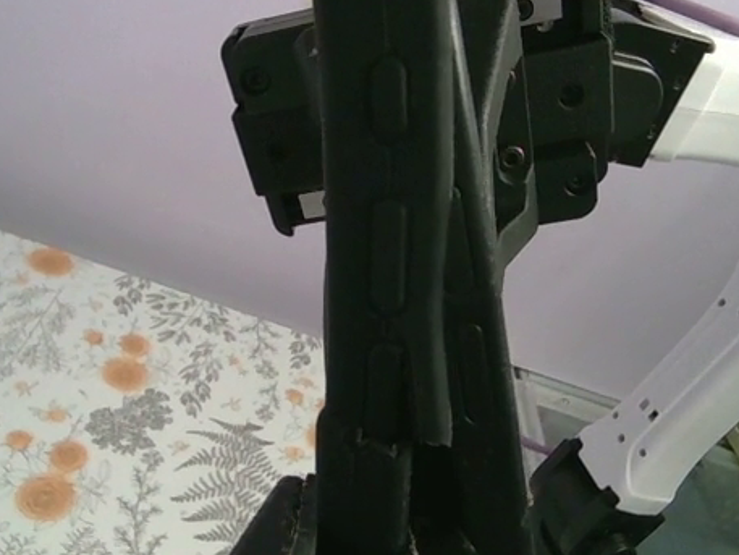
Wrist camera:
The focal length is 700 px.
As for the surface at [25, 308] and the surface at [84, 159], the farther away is the surface at [84, 159].
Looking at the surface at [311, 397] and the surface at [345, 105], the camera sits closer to the surface at [345, 105].
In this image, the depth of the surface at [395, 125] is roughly 6.8 centimetres.
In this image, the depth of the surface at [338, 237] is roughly 7.3 centimetres.
